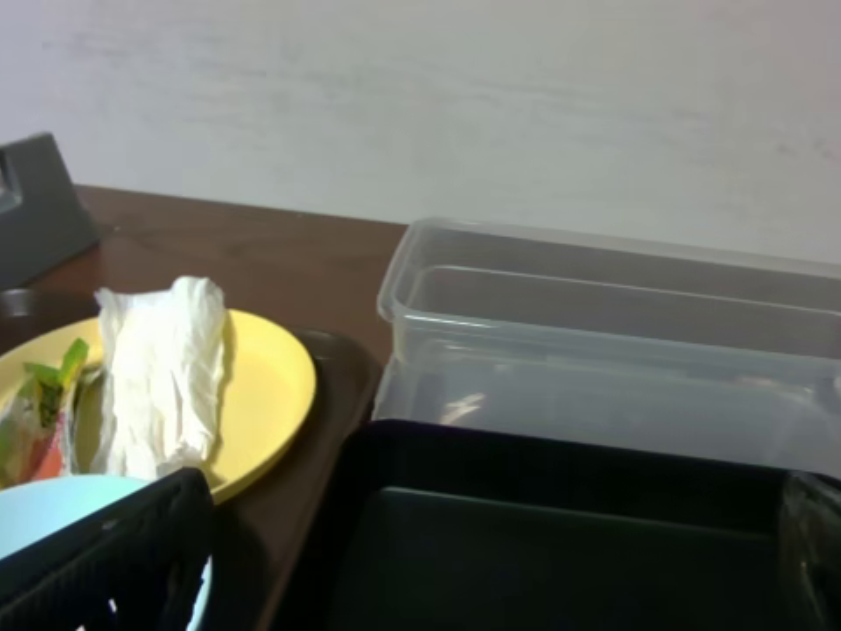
How far apart are the jaw tips and the plate at <270, 370> in cm? -> 30.0 cm
